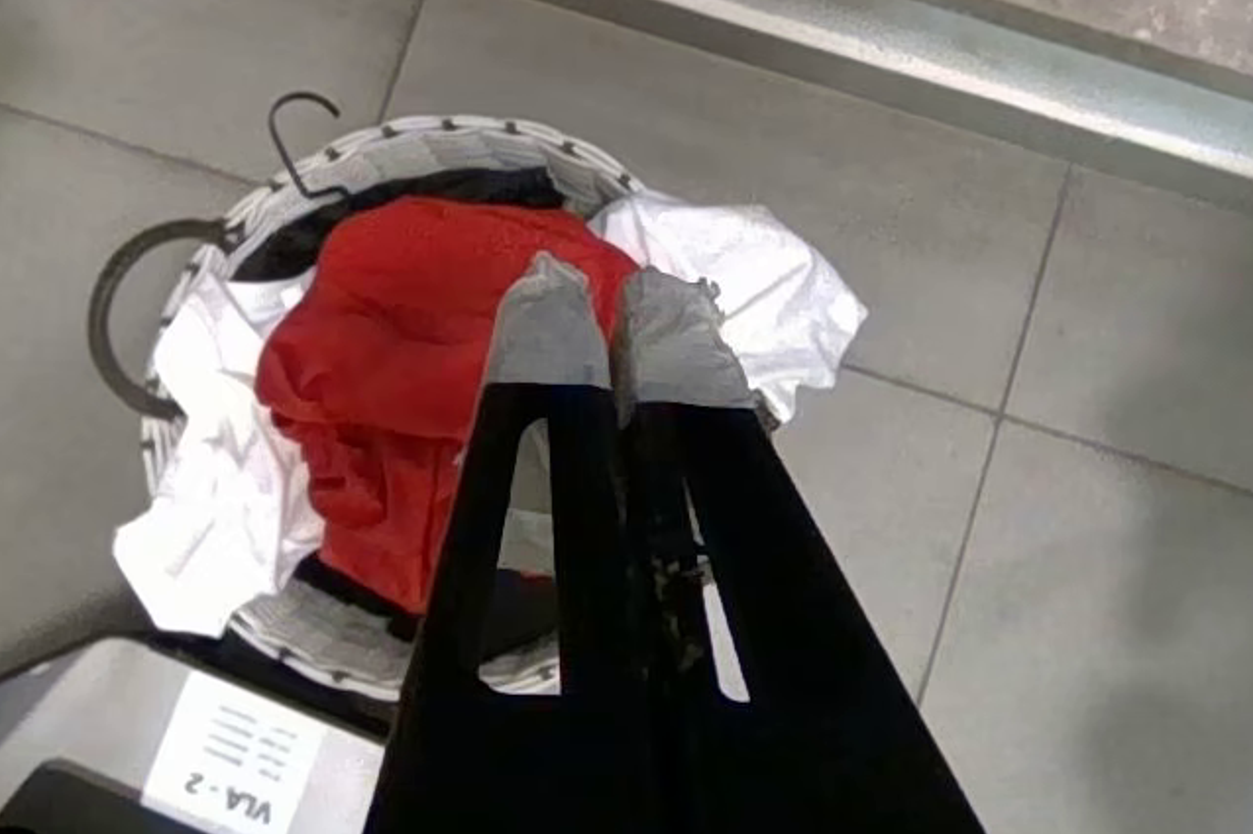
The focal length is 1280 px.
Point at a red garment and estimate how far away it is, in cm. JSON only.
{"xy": [380, 348], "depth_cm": 70.0}
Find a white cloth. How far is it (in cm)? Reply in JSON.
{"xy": [719, 246], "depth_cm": 75.8}
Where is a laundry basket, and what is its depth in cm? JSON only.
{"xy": [326, 638], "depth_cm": 80.5}
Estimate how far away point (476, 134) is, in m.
0.801
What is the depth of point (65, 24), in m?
1.171
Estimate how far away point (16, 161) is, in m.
1.161
